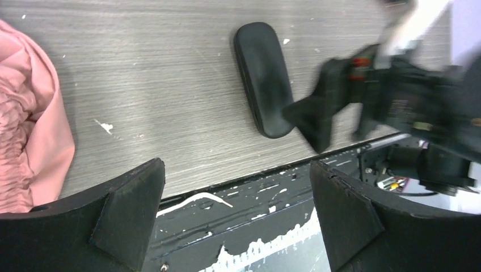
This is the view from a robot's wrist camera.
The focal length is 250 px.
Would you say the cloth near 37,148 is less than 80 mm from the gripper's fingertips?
No

